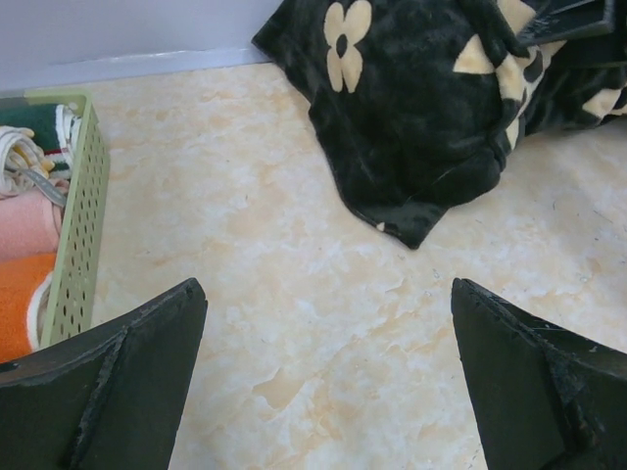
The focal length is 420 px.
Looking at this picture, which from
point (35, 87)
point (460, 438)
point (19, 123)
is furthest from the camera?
point (35, 87)

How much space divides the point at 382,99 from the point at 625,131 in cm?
39.3

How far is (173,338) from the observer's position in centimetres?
11.9

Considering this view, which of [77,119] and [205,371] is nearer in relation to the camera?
[205,371]

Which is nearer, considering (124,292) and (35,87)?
(124,292)

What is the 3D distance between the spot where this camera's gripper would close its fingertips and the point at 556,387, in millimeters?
82

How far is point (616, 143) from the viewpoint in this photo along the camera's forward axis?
0.55 meters

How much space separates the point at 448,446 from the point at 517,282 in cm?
17.9

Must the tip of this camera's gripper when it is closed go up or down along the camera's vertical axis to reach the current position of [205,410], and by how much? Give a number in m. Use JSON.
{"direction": "down", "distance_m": 0.119}

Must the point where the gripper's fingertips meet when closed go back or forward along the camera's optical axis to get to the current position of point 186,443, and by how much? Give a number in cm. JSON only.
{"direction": "forward", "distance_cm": 17.2}

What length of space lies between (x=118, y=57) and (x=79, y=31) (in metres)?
0.05

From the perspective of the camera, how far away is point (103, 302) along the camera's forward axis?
1.262ft

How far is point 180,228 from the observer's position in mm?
437

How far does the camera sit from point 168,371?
115mm

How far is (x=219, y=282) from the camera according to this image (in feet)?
1.32

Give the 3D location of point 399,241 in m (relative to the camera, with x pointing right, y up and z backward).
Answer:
(0.089, -0.007, -0.439)

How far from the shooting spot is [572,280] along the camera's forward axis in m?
0.42

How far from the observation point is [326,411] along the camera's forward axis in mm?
338

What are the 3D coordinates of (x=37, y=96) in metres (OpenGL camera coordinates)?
(-0.271, 0.136, -0.421)

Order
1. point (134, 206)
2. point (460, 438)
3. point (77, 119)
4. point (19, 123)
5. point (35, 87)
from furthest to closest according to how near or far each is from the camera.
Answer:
point (35, 87), point (134, 206), point (77, 119), point (19, 123), point (460, 438)

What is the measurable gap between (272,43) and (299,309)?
0.41 metres

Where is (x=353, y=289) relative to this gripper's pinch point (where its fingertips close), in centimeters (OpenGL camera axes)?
(3.3, -3.3, -25.5)

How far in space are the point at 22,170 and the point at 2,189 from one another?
22 millimetres

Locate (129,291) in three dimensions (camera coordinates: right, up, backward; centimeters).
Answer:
(-16.8, -5.2, -39.2)

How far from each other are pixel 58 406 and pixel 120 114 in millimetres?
540

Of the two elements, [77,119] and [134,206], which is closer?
[77,119]

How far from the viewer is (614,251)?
445 mm
